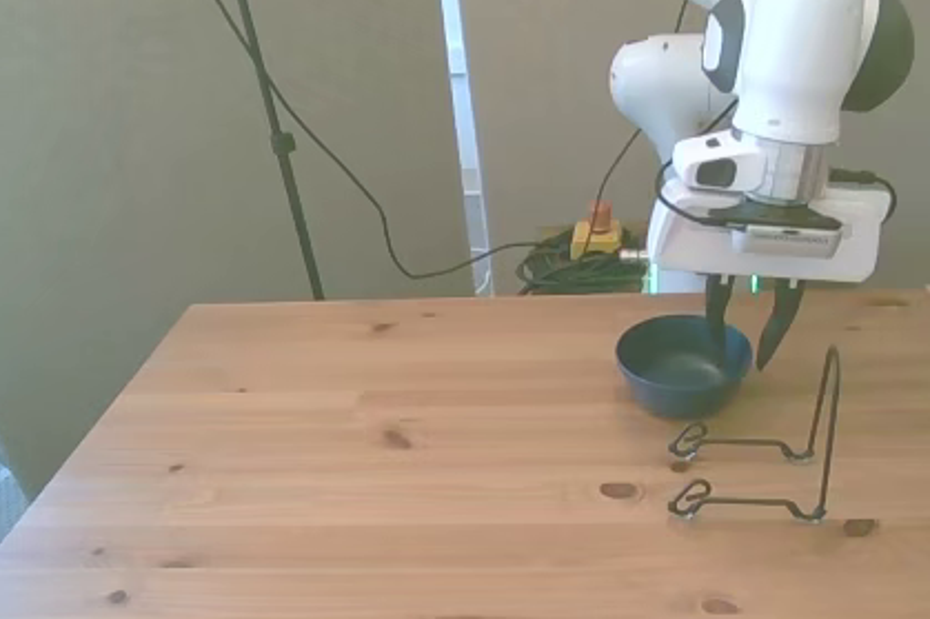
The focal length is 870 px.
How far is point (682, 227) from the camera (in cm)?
73.4
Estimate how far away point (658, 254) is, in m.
0.74
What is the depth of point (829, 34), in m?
0.64
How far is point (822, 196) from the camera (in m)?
0.71
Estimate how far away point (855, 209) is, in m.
0.73
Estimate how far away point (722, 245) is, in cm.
74.3
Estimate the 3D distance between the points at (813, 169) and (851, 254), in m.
0.10
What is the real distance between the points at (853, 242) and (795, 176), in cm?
9.6
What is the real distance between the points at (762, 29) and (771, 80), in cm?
3.8
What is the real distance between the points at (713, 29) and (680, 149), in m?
0.10
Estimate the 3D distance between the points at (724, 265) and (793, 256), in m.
0.06
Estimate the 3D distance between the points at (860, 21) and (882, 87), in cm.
11.5
